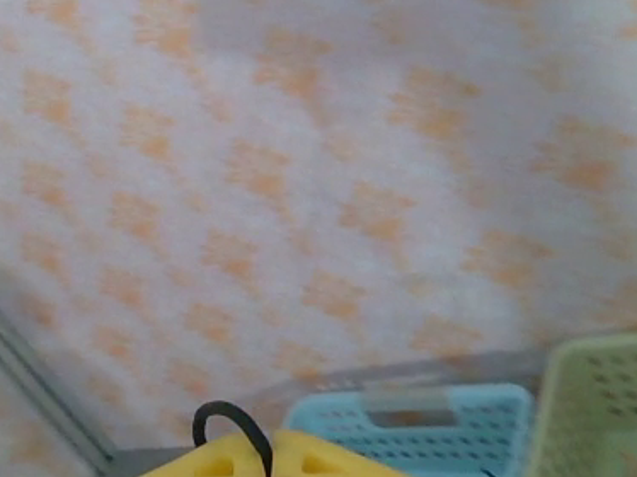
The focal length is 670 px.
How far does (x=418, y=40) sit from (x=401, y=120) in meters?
0.06

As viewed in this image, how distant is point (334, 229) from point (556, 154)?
6.57 inches

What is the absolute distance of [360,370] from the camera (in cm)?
58.8

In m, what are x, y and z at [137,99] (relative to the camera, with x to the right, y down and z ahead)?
(-0.138, -0.105, 0.493)

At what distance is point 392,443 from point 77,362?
386 mm

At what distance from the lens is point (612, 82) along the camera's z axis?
37.5 cm

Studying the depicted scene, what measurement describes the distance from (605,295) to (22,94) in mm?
468

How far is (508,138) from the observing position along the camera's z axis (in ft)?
1.36

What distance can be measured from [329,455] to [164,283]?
0.55 metres

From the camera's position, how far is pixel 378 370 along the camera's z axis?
1.899 feet

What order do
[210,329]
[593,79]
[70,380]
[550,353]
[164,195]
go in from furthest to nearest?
1. [70,380]
2. [210,329]
3. [164,195]
4. [550,353]
5. [593,79]

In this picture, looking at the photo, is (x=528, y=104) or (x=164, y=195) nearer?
(x=528, y=104)

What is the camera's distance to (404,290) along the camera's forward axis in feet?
1.70

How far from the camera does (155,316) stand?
0.64 m

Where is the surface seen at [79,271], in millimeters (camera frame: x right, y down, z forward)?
(-237, 33, 644)

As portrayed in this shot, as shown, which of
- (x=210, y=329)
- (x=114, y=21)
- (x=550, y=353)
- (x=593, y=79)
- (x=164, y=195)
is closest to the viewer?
(x=593, y=79)

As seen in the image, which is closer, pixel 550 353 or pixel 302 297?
pixel 550 353

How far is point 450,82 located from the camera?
40.5 centimetres

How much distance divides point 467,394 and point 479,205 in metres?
0.14

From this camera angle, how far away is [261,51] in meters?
0.43

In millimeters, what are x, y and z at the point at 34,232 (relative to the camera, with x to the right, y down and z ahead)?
(-278, -6, 634)

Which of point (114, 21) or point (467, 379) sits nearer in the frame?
point (114, 21)

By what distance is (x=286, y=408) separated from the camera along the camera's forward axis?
2.158 feet
